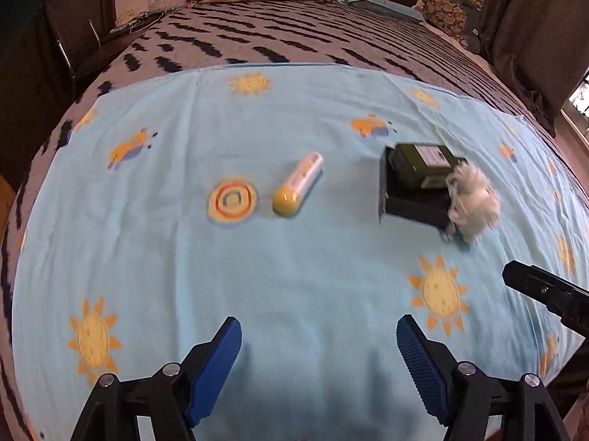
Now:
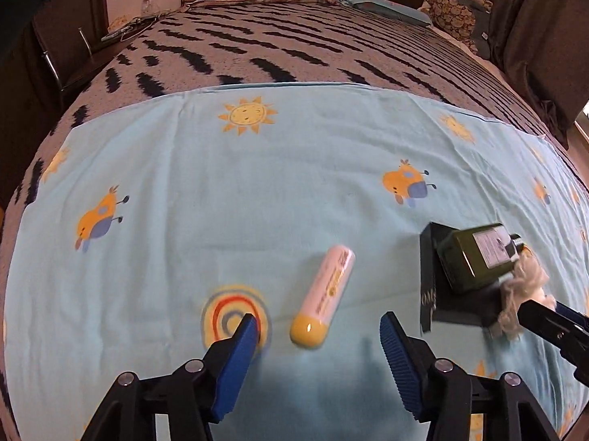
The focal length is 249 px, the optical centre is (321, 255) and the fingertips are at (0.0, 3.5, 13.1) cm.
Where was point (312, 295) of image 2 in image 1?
[290, 176]
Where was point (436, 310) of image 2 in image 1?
[388, 198]
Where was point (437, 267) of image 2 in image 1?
[388, 170]
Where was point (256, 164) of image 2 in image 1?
[256, 112]
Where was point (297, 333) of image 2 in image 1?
[277, 199]
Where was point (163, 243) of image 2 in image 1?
[183, 157]
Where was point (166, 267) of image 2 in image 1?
[184, 170]
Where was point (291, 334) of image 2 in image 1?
[273, 203]
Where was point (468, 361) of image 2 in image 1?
[425, 251]
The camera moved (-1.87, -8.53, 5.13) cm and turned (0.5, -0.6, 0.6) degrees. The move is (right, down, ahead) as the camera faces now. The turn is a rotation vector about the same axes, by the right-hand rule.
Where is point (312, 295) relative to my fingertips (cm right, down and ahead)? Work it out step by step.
In image 1: (290, 176)
Lens distortion: small
Corrected for the turn = (290, 176) rotated by (-0.5, 0.6, -0.6) degrees = (292, 179)
Disparity in y = 179 - 295 = -116 px
Pixels from centre = 179 - 255 = -76 px
Depth = (focal length · move down - pixels from centre · move ahead) / disparity = (249 · (-8.53) - (-76) · 5.13) / (-116) = (-2123.97 - (-389.88)) / (-116) = -1734.09 / (-116) = 14.9 cm
Right of the camera = (x - centre x) · depth / focal length = (312 - 321) · 14.9 / 249 = -0.5 cm
Down from the camera = (y - centre y) · depth / focal length = (295 - 255) · 14.9 / 249 = 2.4 cm
From the fingertips = (right, down, depth) - fingertips = (-0.5, 2.4, 14.9) - (0.0, 3.5, 13.1) = (-0.5, -1.1, 1.8) cm
Is that point where the fingertips would close? no
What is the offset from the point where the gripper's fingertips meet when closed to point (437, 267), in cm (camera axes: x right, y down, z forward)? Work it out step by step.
In image 1: (388, 170)
Lens distortion: too large to triangulate
Estimated depth ≈ 16.4 cm
Right of the camera ≈ 8.3 cm
Down from the camera ≈ 0.9 cm
From the fingertips = (right, down, depth) - fingertips = (8.3, 0.9, 16.4) - (0.0, 3.5, 13.1) = (8.3, -2.6, 3.3) cm
Is that point where the fingertips would close? no
